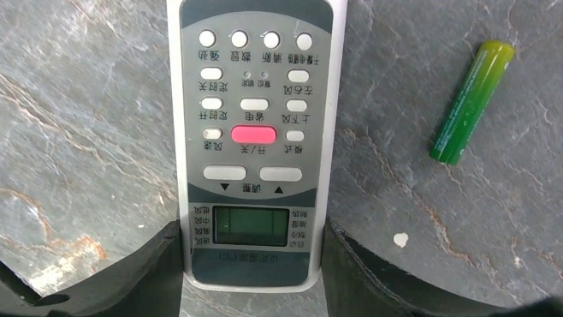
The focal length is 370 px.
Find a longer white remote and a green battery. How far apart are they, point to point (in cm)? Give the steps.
Longer white remote: pixel (257, 27), depth ≈ 10.7 cm
Green battery: pixel (494, 55), depth ≈ 12.0 cm
Offset in the image plane ≈ 7.8 cm
Depth offset = 12.0 − 10.7 = 1.3 cm
Straight-line distance = √(offset in the image plane² + depth offset²) = √(7.8² + 1.3²) = 7.9 cm
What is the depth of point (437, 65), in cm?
13.0
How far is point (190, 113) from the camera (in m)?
0.117
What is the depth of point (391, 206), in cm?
15.1
